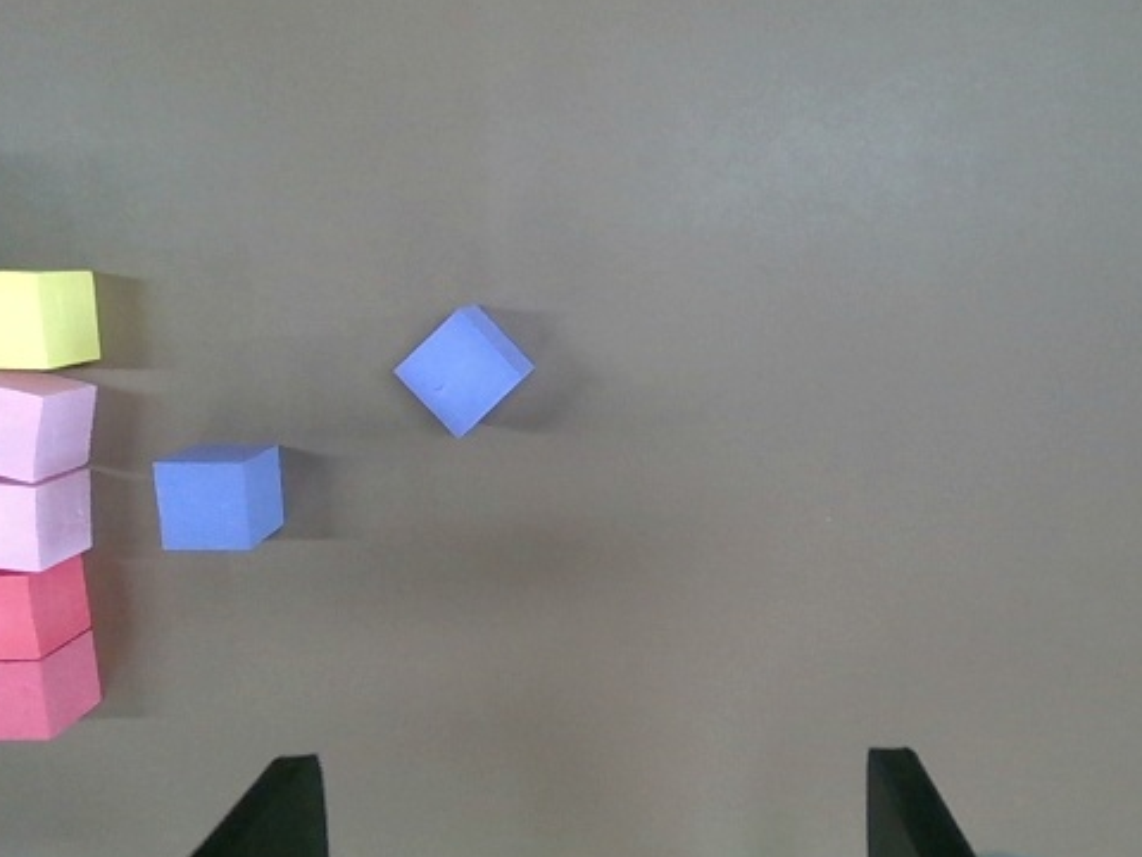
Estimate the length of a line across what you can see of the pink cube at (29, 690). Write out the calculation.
True span ≈ 5.6 cm
Endpoints: (23, 661), (41, 738)
Span in the image = √((41 - 23)² + (738 - 661)²) = 79 px
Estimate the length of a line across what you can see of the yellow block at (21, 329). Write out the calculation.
True span ≈ 6.1 cm
Endpoints: (21, 272), (21, 367)
Span in the image = 367 - 272 = 95 px
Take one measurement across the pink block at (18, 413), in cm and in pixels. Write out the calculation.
True span ≈ 7.2 cm
Endpoints: (13, 478), (22, 372)
Span in the image = √((22 - 13)² + (478 - 372)²) = 106 px
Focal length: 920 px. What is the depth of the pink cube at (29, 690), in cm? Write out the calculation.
Distance = focal length × true span / span in the image = 920 × 5.6 / 79 = 65.2 cm
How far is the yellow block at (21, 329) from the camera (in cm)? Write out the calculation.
Distance = focal length × true span / span in the image = 920 × 6.1 / 95 = 59.1 cm
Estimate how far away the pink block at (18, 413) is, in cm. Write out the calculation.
Distance = focal length × true span / span in the image = 920 × 7.2 / 106 = 62.5 cm
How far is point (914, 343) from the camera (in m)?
0.64
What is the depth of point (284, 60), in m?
0.61
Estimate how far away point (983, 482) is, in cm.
66.2
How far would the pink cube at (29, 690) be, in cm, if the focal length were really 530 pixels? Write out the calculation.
Distance = focal length × true span / span in the image = 530 × 5.6 / 79 = 37.6 cm
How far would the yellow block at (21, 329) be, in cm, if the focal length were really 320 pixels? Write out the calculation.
Distance = focal length × true span / span in the image = 320 × 6.1 / 95 = 20.5 cm
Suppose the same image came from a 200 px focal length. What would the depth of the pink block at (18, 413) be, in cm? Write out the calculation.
Distance = focal length × true span / span in the image = 200 × 7.2 / 106 = 13.6 cm
